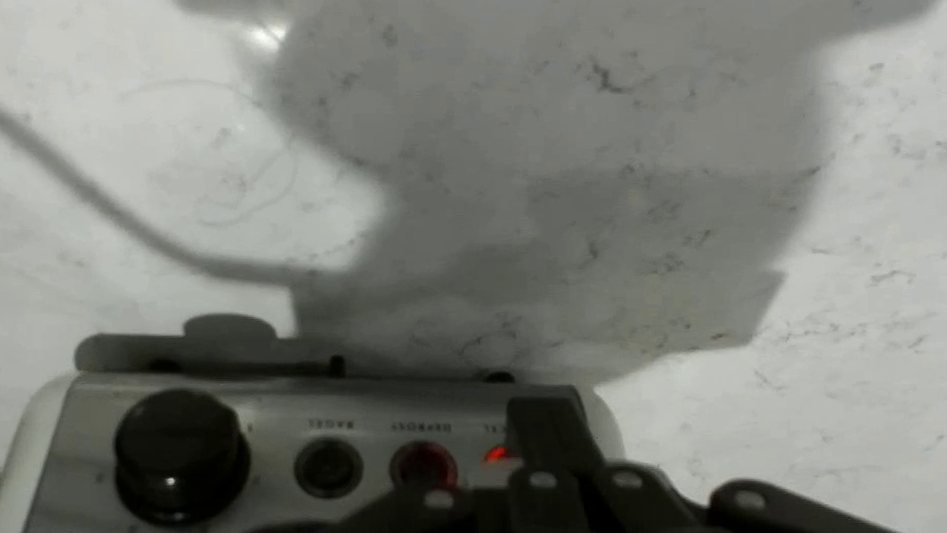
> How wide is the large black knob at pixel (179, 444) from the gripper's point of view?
3.0 centimetres
